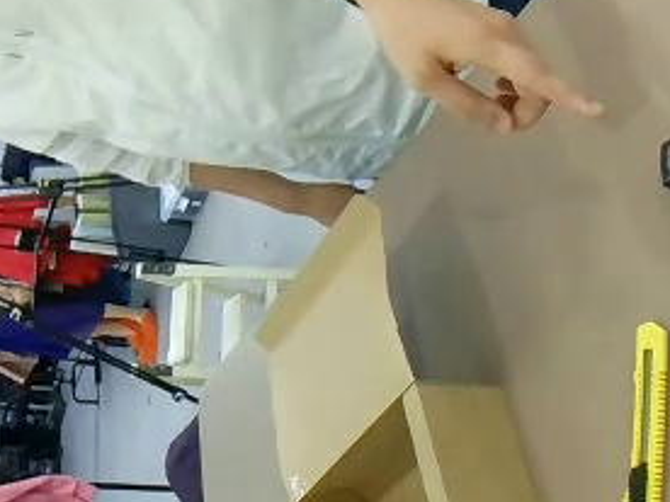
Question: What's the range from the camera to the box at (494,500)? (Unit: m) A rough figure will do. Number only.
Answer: 0.62

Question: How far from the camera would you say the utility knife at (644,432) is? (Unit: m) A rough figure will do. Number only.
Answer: 0.54

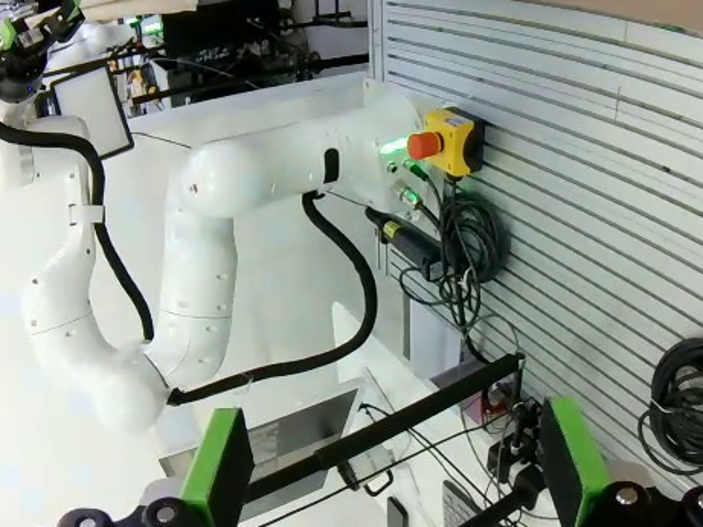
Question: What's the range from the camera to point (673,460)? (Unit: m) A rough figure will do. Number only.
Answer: 0.59

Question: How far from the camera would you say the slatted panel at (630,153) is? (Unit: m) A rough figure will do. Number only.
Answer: 0.55

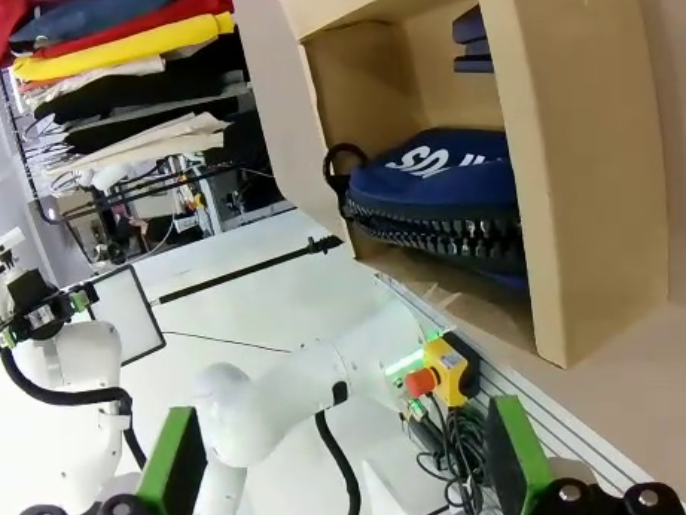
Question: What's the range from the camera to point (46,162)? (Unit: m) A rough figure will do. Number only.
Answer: 1.79

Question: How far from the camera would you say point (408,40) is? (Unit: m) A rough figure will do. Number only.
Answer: 0.41

